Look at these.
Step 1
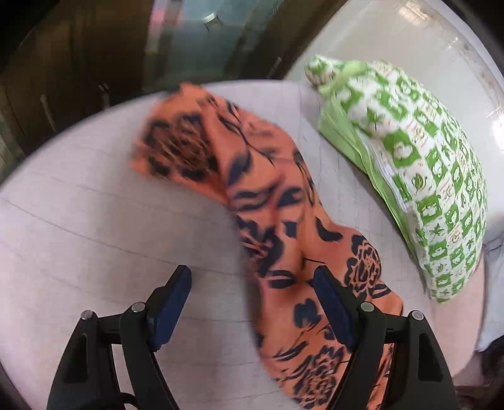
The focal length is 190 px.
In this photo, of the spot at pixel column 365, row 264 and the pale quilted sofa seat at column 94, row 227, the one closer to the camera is the pale quilted sofa seat at column 94, row 227.
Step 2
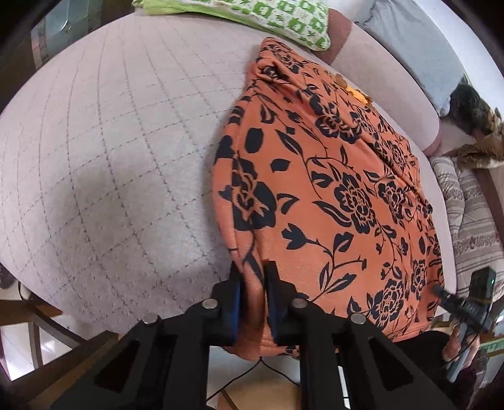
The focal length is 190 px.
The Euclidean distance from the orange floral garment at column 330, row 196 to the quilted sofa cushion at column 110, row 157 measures 7.5 inches.
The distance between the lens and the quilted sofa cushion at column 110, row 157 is 4.4 inches.
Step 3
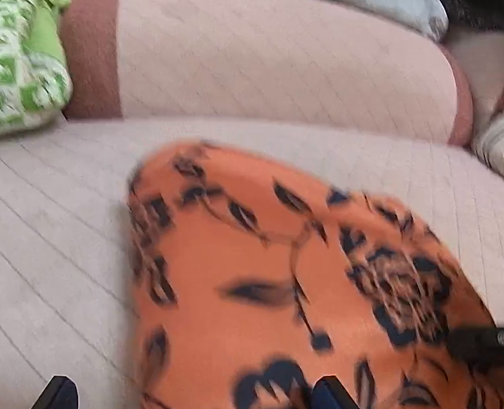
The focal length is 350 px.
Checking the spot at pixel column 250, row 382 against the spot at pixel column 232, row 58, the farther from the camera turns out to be the spot at pixel column 232, row 58.
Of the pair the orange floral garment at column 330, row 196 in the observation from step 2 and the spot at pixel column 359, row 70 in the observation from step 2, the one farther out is the spot at pixel column 359, row 70 in the observation from step 2.
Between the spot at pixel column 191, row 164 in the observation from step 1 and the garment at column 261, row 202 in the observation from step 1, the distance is 2.3 inches.
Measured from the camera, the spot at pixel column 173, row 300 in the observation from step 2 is 4.2 inches away.
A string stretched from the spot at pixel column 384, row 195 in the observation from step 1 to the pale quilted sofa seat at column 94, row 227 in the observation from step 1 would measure 12.3 inches.
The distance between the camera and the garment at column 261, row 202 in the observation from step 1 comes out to 4.8 inches.
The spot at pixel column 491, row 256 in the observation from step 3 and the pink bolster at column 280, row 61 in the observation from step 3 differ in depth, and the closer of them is the spot at pixel column 491, row 256 in the observation from step 3.
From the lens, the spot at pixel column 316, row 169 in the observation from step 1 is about 8.3 inches away.
